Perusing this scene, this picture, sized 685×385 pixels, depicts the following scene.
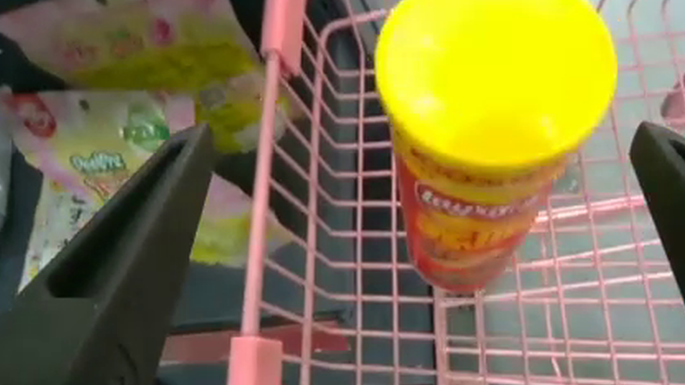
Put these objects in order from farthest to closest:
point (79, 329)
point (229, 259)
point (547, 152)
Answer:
1. point (229, 259)
2. point (547, 152)
3. point (79, 329)

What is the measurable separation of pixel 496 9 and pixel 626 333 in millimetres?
796

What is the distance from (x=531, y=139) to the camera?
0.477ft

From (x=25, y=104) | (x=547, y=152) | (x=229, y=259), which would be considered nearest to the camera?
(x=547, y=152)

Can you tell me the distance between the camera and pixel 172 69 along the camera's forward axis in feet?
1.395

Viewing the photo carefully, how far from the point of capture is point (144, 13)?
38.6cm

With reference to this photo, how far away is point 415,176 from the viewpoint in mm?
183

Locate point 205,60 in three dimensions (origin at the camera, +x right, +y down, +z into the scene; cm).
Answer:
(-10.4, -10.2, 41.8)

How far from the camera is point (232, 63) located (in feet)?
1.389

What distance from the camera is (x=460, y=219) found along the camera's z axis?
0.193 m

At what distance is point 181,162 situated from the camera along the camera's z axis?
10.5 cm

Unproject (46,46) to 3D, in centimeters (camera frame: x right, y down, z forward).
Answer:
(-21.9, -10.9, 41.3)

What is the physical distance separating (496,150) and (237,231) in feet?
1.038

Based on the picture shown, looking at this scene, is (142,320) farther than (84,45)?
No

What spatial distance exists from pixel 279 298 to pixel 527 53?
0.375 m

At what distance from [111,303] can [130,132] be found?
30.0 cm

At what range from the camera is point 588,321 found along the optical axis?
82.8 cm

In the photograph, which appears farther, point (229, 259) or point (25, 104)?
point (229, 259)

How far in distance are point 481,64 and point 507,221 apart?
2.60 inches

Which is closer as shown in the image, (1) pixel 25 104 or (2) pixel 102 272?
(2) pixel 102 272

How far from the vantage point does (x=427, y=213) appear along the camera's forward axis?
0.676 ft

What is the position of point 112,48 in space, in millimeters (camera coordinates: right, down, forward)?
(-170, -108, 410)

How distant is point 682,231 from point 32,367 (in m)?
0.105
